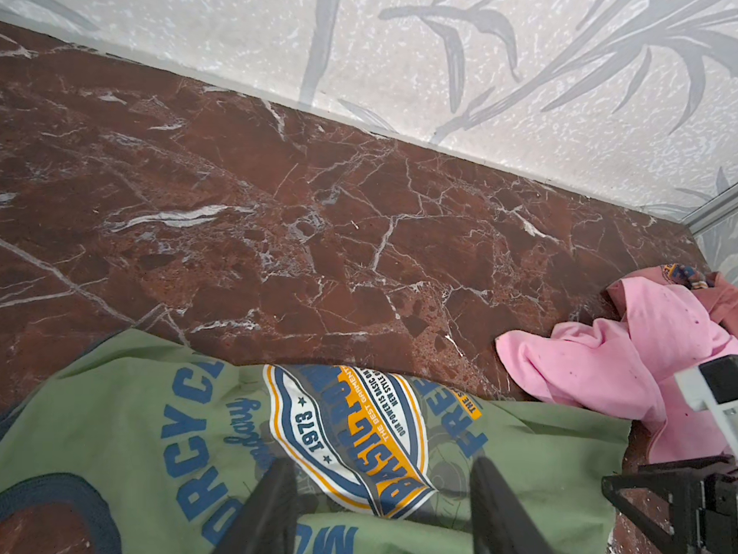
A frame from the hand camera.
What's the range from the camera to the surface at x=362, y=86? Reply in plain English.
It's 53.2 cm away.
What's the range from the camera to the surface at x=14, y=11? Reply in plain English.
It's 44.2 cm away.
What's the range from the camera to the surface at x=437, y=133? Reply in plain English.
It's 60.0 cm away.
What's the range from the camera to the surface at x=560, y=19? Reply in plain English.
It's 46.6 cm away.
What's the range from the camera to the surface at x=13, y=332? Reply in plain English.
It's 30.3 cm away.
